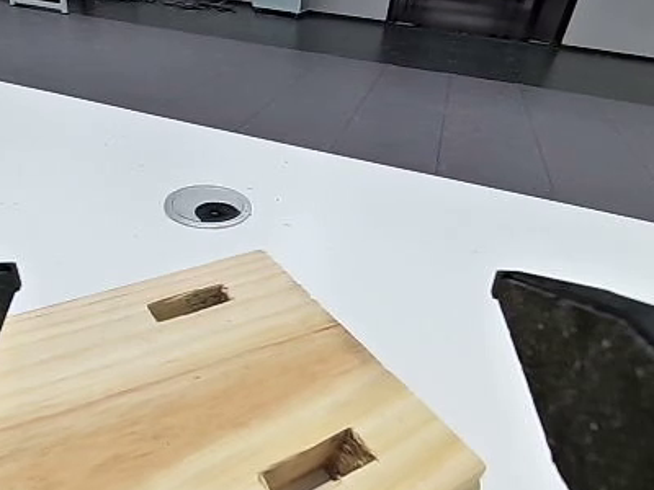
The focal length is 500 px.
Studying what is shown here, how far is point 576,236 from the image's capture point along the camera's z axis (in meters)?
0.360

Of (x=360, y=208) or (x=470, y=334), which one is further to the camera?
(x=360, y=208)

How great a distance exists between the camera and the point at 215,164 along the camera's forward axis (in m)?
0.370

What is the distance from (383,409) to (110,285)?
0.148 metres

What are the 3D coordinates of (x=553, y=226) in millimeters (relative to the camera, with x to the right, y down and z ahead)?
(153, -13, 366)

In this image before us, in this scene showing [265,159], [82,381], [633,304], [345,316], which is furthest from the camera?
[265,159]

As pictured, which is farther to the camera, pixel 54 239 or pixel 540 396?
pixel 54 239

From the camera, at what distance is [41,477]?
0.424 feet

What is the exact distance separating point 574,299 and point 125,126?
0.399 m

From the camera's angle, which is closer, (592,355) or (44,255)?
(592,355)

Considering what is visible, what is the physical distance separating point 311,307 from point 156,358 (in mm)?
68

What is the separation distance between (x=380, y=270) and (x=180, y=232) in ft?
0.390

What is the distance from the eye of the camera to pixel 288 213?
32.6cm

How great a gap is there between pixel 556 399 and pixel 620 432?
0.013 metres

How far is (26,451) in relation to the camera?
0.441 ft

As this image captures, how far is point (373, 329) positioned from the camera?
242 millimetres

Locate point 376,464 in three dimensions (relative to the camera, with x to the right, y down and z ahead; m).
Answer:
(0.015, 0.067, 0.154)

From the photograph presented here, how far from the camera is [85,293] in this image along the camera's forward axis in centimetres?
22.9

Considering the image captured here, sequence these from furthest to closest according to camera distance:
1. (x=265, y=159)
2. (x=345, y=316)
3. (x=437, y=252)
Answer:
1. (x=265, y=159)
2. (x=437, y=252)
3. (x=345, y=316)

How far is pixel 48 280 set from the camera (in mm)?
234

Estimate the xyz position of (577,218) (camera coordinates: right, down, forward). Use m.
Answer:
(0.177, -0.019, 0.383)

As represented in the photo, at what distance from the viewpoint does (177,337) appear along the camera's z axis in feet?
0.594
